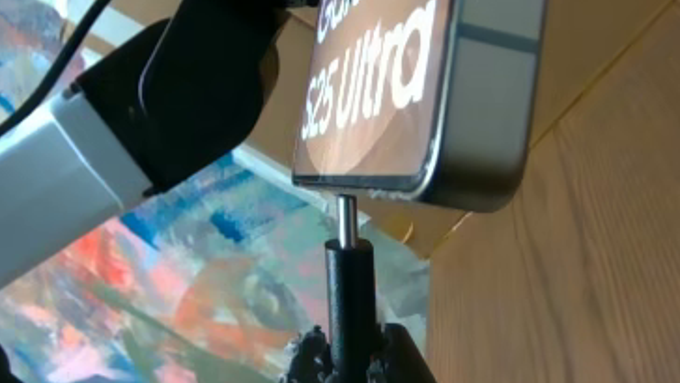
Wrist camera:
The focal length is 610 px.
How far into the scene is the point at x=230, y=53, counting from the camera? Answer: 220 millimeters.
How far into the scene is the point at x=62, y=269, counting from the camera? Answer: 1063 millimeters.
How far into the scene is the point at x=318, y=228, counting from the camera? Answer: 916 millimeters.
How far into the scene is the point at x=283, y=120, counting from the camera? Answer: 810 millimeters.
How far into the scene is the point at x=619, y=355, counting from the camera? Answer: 450 millimeters.
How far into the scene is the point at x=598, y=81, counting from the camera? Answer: 696 millimeters.
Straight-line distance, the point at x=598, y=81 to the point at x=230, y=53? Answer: 591 millimeters.
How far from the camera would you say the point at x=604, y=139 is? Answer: 623 millimeters.
